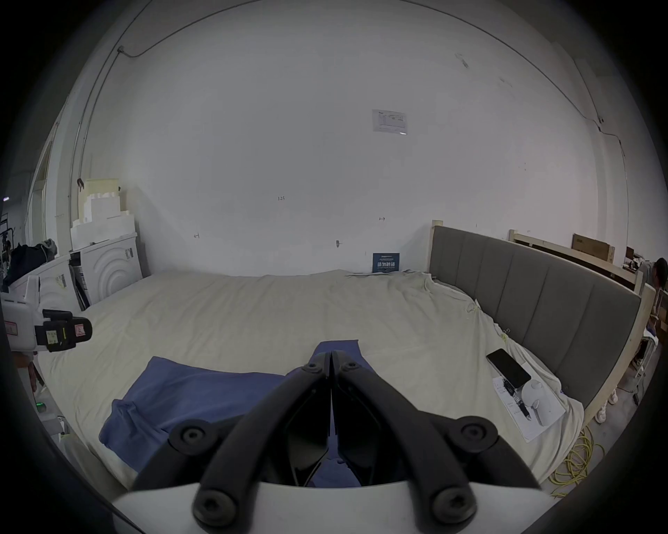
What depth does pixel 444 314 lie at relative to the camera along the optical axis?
0.659m

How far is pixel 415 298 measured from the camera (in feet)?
2.621

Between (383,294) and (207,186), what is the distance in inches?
49.81

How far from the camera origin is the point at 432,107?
0.942 meters

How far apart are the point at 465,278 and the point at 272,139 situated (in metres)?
1.293

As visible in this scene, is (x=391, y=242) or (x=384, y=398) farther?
(x=391, y=242)

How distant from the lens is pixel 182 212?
1.102 metres

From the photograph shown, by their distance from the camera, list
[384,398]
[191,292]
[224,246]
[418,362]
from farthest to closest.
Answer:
1. [224,246]
2. [191,292]
3. [418,362]
4. [384,398]

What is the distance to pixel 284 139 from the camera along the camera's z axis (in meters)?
1.009

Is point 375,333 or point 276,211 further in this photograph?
point 276,211

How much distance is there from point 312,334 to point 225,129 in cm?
133.5

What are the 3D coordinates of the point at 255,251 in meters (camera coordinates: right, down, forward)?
(-0.508, -0.102, 1.199)

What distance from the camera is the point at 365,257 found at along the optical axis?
4.040 ft

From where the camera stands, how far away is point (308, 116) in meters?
0.971

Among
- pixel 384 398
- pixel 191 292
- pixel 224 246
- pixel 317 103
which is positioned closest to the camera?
pixel 384 398

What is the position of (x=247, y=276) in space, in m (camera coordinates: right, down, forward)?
(-0.531, 0.055, 1.132)

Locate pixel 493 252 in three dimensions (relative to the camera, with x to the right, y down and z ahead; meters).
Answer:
(0.595, -0.057, 0.583)

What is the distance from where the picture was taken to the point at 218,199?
1096 millimetres

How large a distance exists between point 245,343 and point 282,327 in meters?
0.139

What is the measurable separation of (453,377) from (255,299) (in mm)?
791

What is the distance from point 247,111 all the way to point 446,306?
155.8 centimetres

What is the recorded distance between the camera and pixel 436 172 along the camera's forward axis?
1.083m

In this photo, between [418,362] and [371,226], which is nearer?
[418,362]
